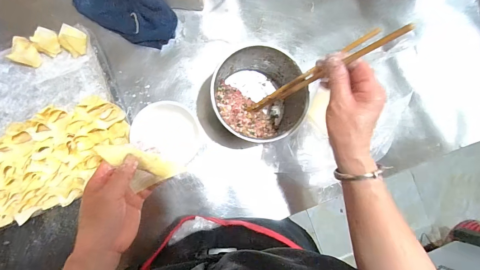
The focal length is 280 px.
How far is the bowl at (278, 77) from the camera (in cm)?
50.2
